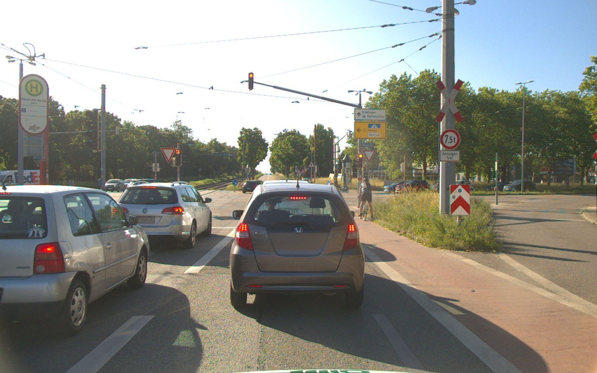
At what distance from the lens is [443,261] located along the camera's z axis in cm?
1029

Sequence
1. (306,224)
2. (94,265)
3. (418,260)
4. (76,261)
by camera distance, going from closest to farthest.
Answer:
(76,261) → (94,265) → (306,224) → (418,260)

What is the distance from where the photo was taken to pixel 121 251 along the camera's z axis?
6291 millimetres

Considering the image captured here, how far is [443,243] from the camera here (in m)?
12.7

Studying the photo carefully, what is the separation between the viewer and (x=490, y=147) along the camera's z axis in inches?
3096

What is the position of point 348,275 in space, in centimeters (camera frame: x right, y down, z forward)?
(53, 104, 589)

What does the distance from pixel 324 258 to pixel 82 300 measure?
8.50ft

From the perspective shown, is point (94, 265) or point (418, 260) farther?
point (418, 260)

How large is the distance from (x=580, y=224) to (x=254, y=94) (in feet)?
47.8

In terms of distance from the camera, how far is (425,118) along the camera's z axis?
7621 cm

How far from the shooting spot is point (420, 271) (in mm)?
8997

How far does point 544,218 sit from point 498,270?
15.3 meters

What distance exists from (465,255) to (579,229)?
29.2ft

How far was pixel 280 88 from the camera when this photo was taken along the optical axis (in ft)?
91.4

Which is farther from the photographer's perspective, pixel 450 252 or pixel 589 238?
pixel 589 238

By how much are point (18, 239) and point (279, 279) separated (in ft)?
8.80

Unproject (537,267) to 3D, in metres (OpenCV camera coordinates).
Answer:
(4.52, 1.55, 9.69)

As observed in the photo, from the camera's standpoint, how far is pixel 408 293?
7190 mm

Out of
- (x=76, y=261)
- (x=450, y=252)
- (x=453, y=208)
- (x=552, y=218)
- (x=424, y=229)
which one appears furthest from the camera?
(x=552, y=218)

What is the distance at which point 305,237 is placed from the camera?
5.95m

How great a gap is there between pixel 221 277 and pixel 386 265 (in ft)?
10.5

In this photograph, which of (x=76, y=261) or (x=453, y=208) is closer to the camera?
(x=76, y=261)

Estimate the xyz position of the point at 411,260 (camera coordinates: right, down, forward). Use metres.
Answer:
(2.22, 1.50, 10.35)
